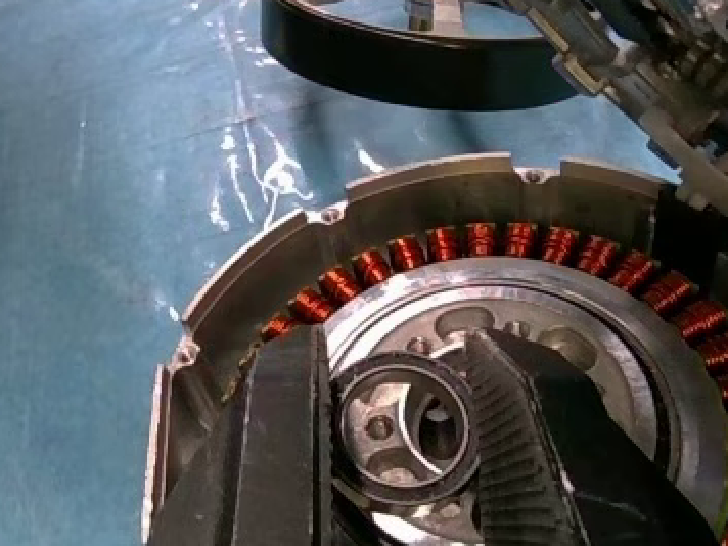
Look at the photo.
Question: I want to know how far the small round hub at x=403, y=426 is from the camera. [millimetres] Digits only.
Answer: 101

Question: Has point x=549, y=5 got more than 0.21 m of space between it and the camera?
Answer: no

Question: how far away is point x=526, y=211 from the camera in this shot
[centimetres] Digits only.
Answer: 13.4

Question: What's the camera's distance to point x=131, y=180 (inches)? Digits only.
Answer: 7.8

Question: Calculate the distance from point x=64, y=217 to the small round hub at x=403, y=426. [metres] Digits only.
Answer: 0.125

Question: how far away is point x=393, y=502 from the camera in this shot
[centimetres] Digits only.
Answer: 9.6

